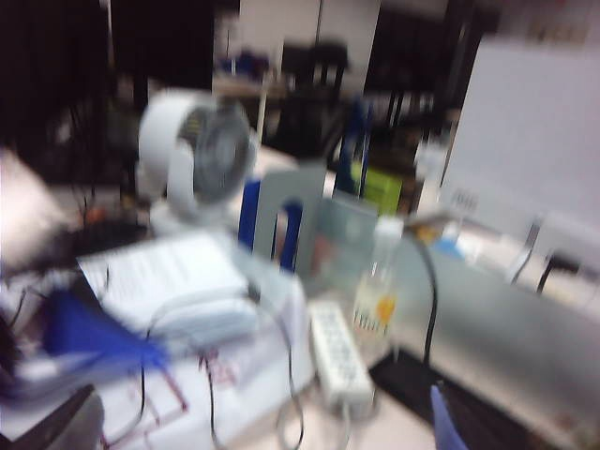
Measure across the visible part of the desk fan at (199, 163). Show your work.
Physical size ~ 23.1 cm
Endpoints: (140, 159), (251, 167)
Size in pixels = sqrt((251 - 140)**2 + (167 - 159)**2) = 111 px
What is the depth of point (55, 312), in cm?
25.7
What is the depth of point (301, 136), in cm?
255.3
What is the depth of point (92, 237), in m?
0.81
